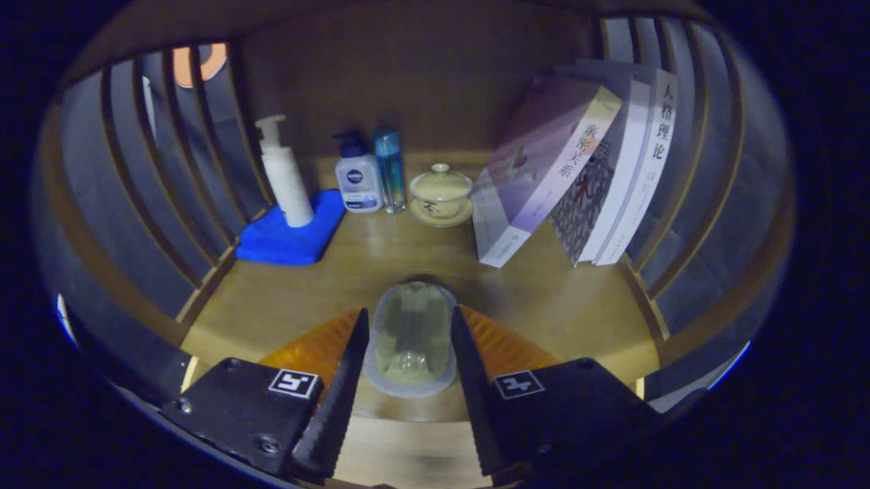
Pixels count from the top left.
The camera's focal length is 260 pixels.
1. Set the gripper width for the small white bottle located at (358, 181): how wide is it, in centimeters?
6.2 cm
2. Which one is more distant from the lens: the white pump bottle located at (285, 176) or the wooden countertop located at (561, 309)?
the white pump bottle
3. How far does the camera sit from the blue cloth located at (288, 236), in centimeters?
31.2 cm
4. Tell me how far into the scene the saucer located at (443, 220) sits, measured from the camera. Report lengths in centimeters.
33.2 cm
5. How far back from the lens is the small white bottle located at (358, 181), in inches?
13.9 in
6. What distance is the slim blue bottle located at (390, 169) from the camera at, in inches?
13.3 in
